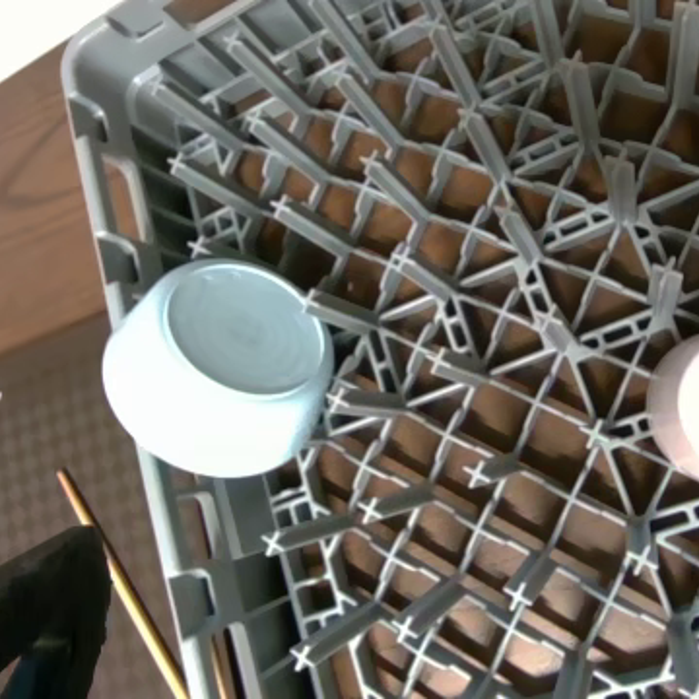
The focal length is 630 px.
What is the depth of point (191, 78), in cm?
42.9
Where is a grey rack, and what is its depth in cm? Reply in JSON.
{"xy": [544, 197], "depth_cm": 36.7}
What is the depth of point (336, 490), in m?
0.390
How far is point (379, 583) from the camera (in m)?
0.370
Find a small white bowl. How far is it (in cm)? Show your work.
Location: (220, 352)
Edge pixels: (149, 451), (296, 291)
Size in pixels = √((296 - 149)² + (451 - 291)²) = 217 px
Real size ≈ 10.9 cm
Depth = focal length × real size / size in pixels = 630 × 10.9 / 217 = 31.6 cm
